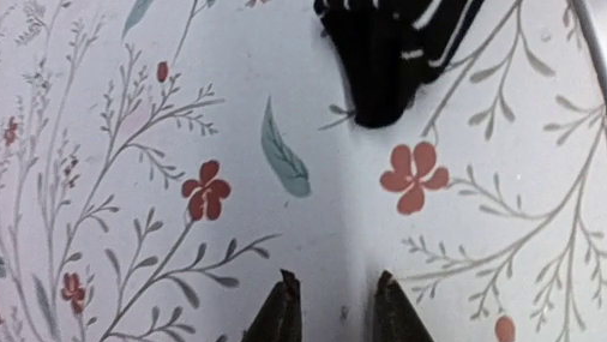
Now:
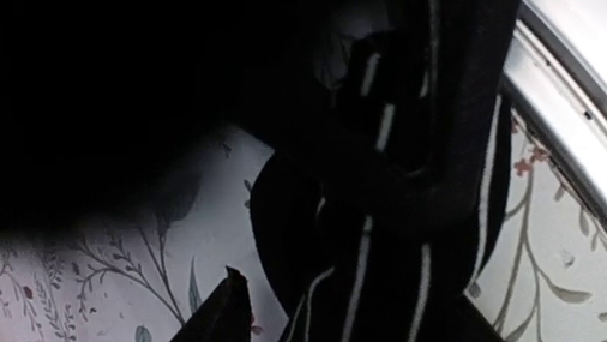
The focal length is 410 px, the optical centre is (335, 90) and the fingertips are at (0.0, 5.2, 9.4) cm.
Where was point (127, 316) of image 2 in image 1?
out of view
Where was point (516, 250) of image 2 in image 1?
[509, 9]
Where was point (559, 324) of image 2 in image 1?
[521, 86]
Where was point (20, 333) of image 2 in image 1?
out of view
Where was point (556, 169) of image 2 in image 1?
out of view
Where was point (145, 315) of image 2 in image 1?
out of view
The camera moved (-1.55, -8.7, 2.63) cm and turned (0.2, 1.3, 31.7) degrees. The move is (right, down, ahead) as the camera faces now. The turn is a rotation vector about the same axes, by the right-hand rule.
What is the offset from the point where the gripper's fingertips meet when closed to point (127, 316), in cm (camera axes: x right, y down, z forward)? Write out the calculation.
In image 1: out of view, so can't triangulate
Depth ≈ 13.0 cm
Right of the camera ≈ -8.2 cm
Down from the camera ≈ 8.9 cm
From the fingertips = (right, down, depth) - fingertips = (-8.2, 8.9, 13.0) - (0.0, 5.2, 9.4) = (-8.2, 3.7, 3.6) cm
Would the fingertips close on that exact spot? no
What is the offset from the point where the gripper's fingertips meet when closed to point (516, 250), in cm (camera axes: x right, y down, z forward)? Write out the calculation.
In image 1: (509, 9)
Lens distortion: too large to triangulate
Depth ≈ 9.0 cm
Right of the camera ≈ 4.5 cm
Down from the camera ≈ 4.0 cm
From the fingertips = (right, down, depth) - fingertips = (4.5, 4.0, 9.0) - (0.0, 5.2, 9.4) = (4.5, -1.2, -0.4) cm
Would the fingertips close on that exact spot? maybe
